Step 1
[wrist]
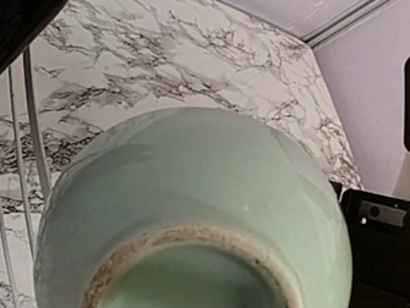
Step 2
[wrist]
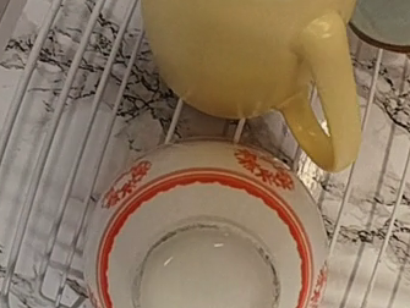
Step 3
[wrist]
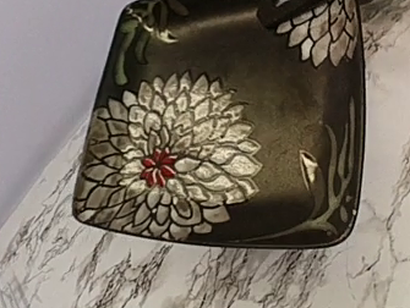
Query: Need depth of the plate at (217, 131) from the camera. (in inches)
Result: I'd say 10.7 inches.
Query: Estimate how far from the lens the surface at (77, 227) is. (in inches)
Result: Maybe 20.6 inches.
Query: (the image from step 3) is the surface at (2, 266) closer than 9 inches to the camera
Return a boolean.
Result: False
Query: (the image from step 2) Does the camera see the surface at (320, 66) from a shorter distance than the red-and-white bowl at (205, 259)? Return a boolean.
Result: True
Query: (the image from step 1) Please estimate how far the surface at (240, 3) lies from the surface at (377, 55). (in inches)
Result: 13.4 inches or so.
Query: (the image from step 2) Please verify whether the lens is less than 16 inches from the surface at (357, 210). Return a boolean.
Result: True
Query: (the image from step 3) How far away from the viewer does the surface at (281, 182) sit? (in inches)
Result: Roughly 9.4 inches from the viewpoint.
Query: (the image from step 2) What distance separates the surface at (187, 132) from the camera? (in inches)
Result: 8.7 inches, roughly.
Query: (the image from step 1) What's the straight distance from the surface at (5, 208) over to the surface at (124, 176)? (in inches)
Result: About 9.6 inches, straight-line.
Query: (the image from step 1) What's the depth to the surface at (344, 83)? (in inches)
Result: Around 35.7 inches.
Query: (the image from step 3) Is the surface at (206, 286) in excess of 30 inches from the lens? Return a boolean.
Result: False
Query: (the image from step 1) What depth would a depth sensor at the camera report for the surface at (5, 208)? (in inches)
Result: About 11.8 inches.
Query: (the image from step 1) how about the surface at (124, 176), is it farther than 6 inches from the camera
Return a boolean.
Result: False
